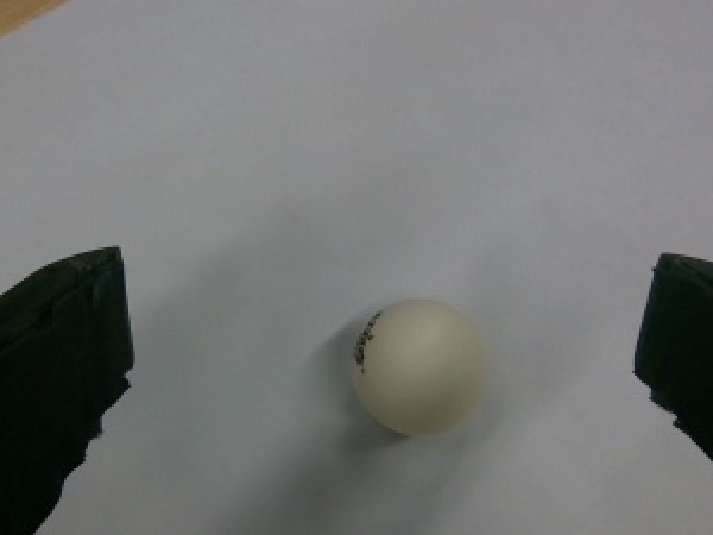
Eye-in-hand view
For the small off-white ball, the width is 3.9 centimetres.
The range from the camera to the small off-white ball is 13.8 centimetres.
